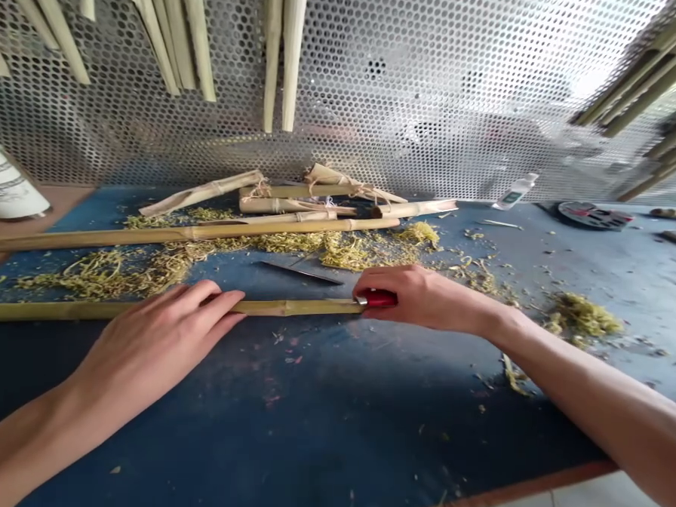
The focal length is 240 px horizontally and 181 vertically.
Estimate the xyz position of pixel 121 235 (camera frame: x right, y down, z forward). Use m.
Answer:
(-0.304, -0.034, 0.314)

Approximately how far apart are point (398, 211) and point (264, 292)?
0.340m

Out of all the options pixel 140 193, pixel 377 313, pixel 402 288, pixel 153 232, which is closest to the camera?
pixel 402 288

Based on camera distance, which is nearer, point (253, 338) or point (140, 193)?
point (253, 338)

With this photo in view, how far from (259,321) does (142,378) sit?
117mm

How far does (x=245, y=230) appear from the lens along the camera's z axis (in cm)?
37.7

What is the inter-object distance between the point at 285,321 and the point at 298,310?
0.082 ft

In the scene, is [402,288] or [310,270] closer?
[402,288]

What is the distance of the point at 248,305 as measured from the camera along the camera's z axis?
267mm

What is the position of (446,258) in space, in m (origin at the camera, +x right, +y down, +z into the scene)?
(0.192, 0.012, 0.432)

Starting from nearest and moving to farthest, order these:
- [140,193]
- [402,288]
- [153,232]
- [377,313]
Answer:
[402,288] → [377,313] → [153,232] → [140,193]

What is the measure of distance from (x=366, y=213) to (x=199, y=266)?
1.147ft

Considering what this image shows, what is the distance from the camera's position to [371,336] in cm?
28.8

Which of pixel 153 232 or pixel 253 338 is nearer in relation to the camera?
pixel 253 338

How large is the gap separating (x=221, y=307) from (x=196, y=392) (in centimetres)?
9.8

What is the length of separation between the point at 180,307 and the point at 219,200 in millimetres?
359

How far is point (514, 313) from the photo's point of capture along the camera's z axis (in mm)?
239

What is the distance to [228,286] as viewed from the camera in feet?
1.021

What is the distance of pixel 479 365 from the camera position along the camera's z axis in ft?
0.922

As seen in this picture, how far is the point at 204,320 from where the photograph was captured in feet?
0.674

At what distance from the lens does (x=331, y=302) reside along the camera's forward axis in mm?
291

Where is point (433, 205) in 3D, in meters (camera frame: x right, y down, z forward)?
(0.210, -0.141, 0.531)

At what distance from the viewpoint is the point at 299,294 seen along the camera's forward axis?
32.2cm
